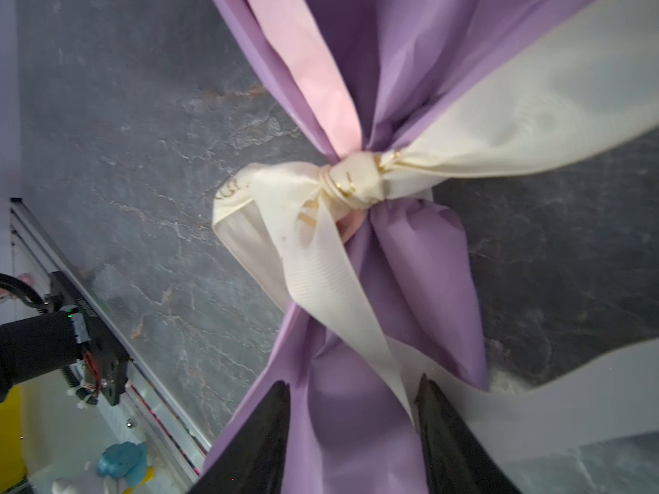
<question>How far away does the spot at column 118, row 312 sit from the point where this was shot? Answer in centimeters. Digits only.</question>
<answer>32.5</answer>
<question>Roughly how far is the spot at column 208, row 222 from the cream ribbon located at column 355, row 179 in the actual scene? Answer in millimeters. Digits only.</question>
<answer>171</answer>
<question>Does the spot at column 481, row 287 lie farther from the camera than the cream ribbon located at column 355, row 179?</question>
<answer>Yes</answer>
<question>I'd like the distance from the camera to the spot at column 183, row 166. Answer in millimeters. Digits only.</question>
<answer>224</answer>
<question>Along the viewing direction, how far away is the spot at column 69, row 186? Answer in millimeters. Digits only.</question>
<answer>365</answer>
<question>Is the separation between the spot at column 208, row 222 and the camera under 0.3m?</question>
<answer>Yes</answer>
